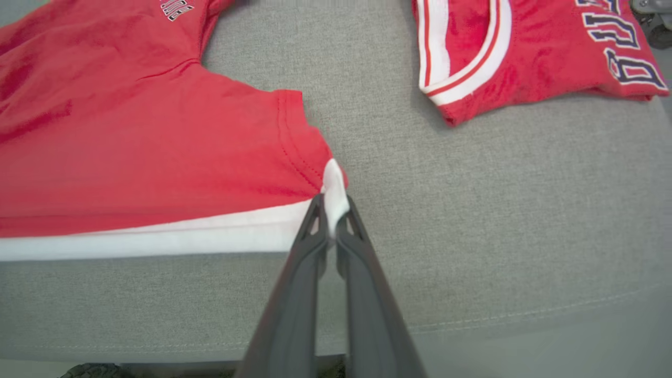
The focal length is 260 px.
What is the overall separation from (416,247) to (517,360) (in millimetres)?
104

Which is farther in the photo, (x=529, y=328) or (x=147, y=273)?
(x=147, y=273)

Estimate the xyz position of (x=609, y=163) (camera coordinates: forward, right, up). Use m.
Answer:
(0.183, 0.207, 0.017)

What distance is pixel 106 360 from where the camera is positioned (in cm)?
18.4

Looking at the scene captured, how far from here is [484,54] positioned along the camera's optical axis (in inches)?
7.28

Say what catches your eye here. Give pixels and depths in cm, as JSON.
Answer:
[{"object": "jersey", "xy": [524, 52], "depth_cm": 18.3}]

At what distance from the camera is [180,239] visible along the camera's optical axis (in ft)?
0.564

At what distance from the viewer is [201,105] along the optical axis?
199 millimetres

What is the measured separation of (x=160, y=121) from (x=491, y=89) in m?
0.252

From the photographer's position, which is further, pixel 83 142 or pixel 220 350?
pixel 83 142

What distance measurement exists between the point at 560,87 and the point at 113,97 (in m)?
0.356

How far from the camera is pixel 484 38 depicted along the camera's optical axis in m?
0.193

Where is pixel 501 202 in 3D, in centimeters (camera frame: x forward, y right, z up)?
(18.1, 11.9, -1.2)

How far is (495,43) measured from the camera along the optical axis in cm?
18.6

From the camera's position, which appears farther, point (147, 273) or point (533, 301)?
point (147, 273)

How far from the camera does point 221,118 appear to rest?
193mm

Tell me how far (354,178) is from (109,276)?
20.7 centimetres

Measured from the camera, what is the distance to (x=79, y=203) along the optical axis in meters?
0.188
